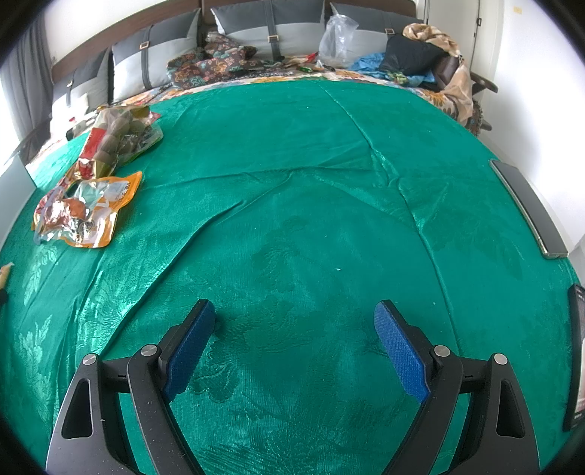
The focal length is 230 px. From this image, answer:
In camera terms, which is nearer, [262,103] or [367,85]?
[262,103]

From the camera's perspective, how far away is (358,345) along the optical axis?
107 millimetres

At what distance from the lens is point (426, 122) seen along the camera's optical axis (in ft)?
0.968

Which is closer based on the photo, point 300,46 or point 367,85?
point 367,85

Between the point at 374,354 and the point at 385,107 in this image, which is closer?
the point at 374,354

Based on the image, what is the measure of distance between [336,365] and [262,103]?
1.169ft

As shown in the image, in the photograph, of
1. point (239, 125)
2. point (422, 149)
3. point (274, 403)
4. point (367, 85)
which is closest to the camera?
point (274, 403)

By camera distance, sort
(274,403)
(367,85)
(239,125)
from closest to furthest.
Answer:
1. (274,403)
2. (239,125)
3. (367,85)

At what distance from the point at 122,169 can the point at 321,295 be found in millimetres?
273

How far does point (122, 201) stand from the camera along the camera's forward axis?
175mm

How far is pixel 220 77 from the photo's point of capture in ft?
2.354

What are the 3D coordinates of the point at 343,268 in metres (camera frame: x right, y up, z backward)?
(0.031, -0.019, -0.136)

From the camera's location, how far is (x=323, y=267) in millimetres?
137

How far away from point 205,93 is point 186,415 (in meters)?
0.512

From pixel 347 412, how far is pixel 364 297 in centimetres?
6.5

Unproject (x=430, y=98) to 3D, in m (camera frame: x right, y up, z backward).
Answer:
(0.564, 0.574, -0.694)

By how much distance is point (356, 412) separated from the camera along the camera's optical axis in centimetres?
8.5

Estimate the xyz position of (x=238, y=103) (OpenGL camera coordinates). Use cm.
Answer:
(-8.9, 22.0, -32.5)

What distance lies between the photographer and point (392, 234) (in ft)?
0.497

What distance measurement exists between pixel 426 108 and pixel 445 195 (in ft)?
0.973

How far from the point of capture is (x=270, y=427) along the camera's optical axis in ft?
0.267

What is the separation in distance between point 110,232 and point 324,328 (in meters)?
0.185

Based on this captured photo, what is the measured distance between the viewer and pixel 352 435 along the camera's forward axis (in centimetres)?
7.7
